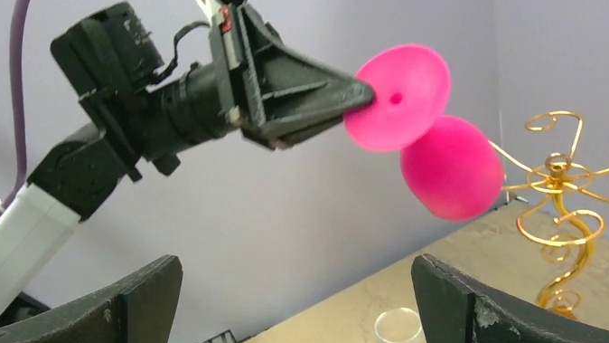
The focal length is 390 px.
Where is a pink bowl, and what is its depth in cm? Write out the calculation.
Pixel: (406, 72)
Opposite edges: (354, 139), (438, 55)
Apparent size = √((438 − 354)² + (139 − 55)²) = 119 px
Actual size ≈ 7.4 cm
Depth = focal length × actual size ÷ apparent size = 390 × 7.4 ÷ 119 = 24.3 cm
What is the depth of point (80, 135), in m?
0.328
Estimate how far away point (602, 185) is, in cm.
70.5
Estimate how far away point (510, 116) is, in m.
0.839
